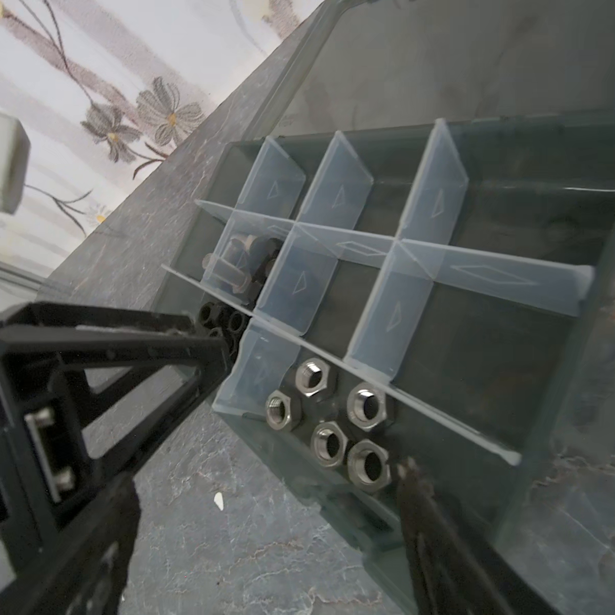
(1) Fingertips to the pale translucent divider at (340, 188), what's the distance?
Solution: 19.4 centimeters, roughly.
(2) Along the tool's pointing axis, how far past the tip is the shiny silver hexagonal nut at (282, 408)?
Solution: Roughly 12.3 centimeters.
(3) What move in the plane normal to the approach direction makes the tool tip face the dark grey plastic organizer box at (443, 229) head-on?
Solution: It needs 10.3 centimeters to the right and 3.0 centimeters up.
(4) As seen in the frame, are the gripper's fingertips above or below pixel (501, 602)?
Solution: In the frame, the gripper's fingertips are above pixel (501, 602).
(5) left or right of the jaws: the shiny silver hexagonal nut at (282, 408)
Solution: The shiny silver hexagonal nut at (282, 408)? right.
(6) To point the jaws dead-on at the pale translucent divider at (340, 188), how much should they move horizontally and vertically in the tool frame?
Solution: In the end effector's frame, pointing the fingers straight at the pale translucent divider at (340, 188) calls for a shift of 5.4 centimeters to the right and 4.1 centimeters up.
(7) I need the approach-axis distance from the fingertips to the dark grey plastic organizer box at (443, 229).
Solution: It's 13.0 centimeters.
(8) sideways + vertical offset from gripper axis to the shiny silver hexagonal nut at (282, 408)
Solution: In the tool frame, pointing the fingers straight at the shiny silver hexagonal nut at (282, 408) calls for a shift of 1.4 centimeters to the right and 8.9 centimeters down.
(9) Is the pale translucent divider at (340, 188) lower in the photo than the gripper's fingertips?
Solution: No.
